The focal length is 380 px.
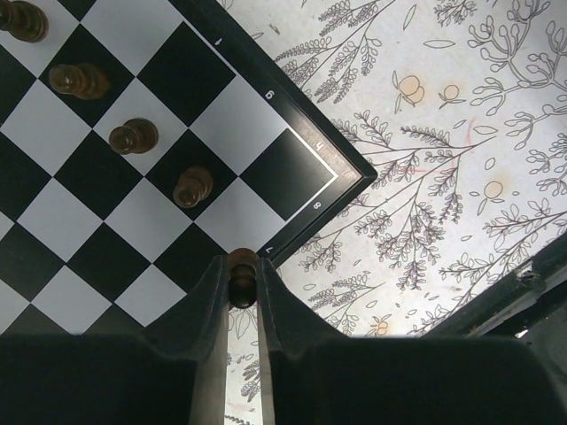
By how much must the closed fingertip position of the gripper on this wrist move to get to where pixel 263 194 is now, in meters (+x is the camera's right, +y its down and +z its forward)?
(0.005, -0.029, 0.032)

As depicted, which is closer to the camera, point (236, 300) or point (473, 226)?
point (236, 300)

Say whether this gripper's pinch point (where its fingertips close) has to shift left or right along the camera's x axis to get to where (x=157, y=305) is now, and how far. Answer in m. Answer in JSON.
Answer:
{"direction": "left", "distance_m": 0.051}

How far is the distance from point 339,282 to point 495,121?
111mm

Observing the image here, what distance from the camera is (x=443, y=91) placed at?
18.7cm

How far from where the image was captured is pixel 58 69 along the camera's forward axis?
0.450 feet

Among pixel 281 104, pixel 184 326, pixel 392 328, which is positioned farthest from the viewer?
pixel 392 328

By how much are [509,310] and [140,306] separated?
21.2 cm

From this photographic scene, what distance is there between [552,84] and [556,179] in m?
0.05

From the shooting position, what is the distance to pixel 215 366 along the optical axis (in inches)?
3.04

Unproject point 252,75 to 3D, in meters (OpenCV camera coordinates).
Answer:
(-0.014, -0.059, 0.165)

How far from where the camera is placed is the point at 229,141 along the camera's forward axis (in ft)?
0.56

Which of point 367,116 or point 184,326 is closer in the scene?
point 184,326

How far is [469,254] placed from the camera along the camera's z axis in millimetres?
211

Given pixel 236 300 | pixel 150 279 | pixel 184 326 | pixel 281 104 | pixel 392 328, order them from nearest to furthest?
pixel 184 326
pixel 236 300
pixel 281 104
pixel 150 279
pixel 392 328

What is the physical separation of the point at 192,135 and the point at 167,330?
0.373 feet

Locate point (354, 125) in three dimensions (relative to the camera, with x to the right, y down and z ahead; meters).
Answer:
(0.034, -0.042, 0.189)

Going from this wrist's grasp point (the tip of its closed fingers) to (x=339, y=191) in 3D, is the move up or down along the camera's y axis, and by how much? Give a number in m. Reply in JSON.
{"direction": "up", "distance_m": 0.030}

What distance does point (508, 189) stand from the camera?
20.2 centimetres

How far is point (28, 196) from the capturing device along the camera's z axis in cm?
17.4

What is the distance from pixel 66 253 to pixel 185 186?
0.270ft

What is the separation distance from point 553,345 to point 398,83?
0.17m

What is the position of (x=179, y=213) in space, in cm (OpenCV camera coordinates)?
(-5.0, 0.1, 18.0)

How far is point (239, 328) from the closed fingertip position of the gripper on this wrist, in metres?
0.08

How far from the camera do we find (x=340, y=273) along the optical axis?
0.692 feet

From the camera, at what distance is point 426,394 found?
0.104 feet

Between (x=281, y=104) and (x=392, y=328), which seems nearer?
(x=281, y=104)
